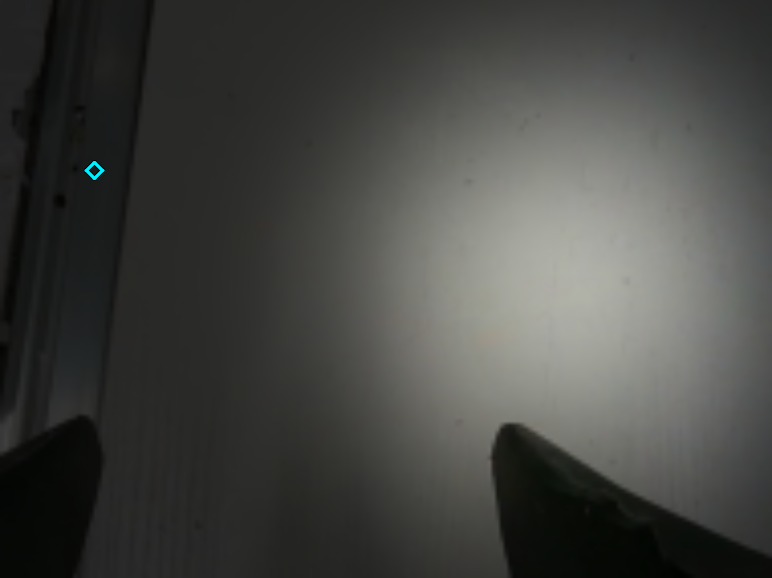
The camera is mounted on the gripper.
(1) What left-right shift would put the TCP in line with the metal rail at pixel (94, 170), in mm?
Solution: Roughly 88 millimetres to the left.
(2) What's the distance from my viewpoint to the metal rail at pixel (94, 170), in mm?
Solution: Roughly 307 millimetres.
